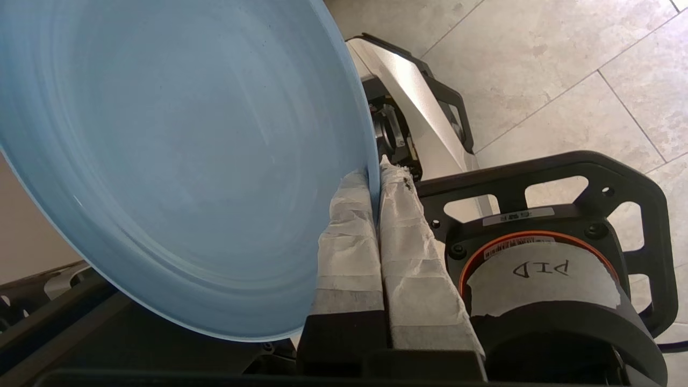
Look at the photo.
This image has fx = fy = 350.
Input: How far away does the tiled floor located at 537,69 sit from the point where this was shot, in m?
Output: 0.943
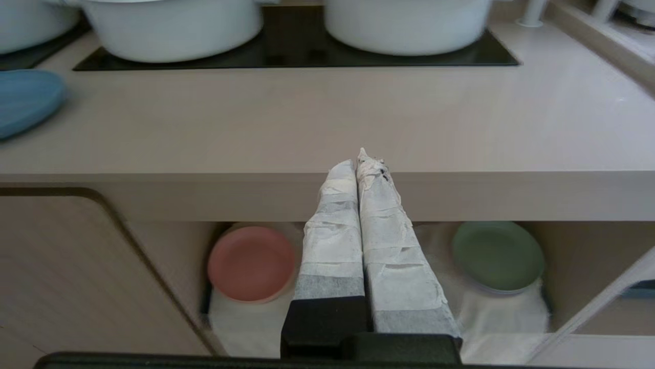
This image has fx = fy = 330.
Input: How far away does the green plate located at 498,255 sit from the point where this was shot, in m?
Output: 0.756
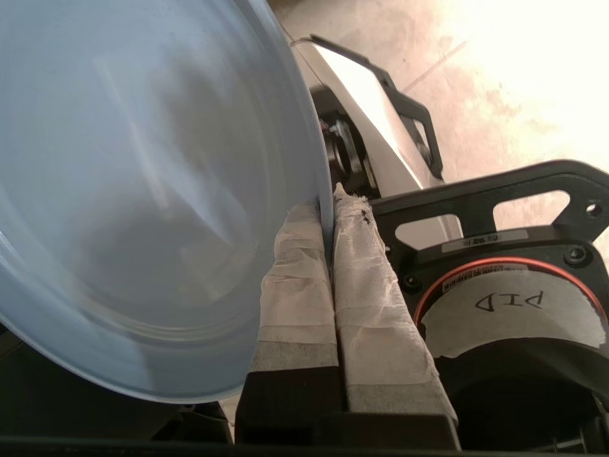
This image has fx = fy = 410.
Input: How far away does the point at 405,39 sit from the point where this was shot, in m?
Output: 0.971
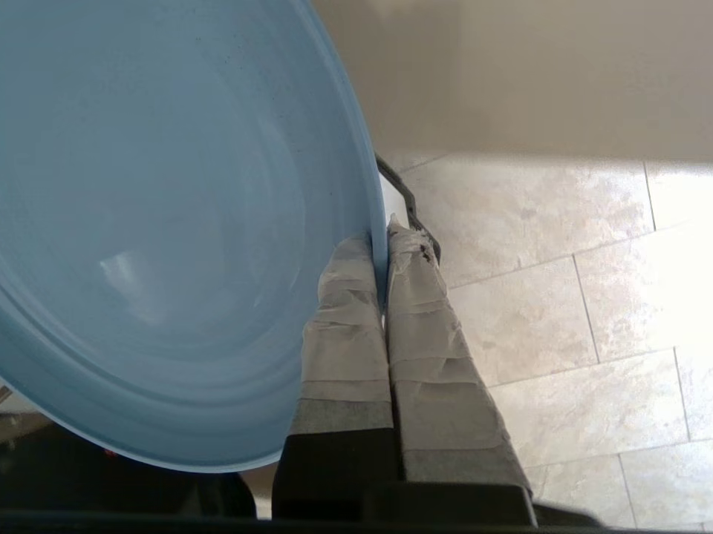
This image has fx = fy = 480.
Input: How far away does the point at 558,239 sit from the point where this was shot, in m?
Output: 1.160
